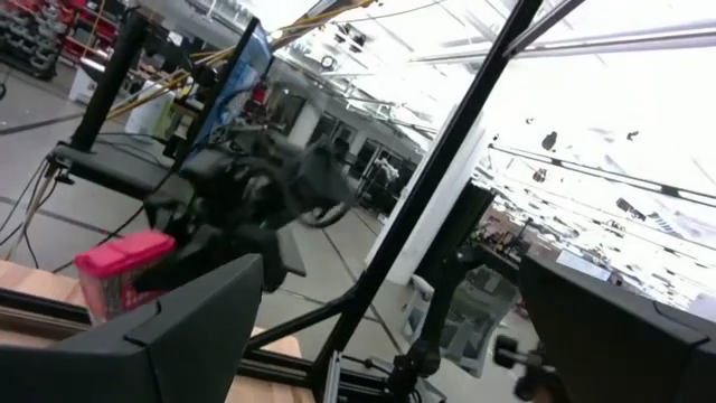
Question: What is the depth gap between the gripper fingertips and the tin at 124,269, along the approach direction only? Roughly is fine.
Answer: 6 in.

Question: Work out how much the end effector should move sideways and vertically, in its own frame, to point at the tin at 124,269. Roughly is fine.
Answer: 8 in left, 4 in down.

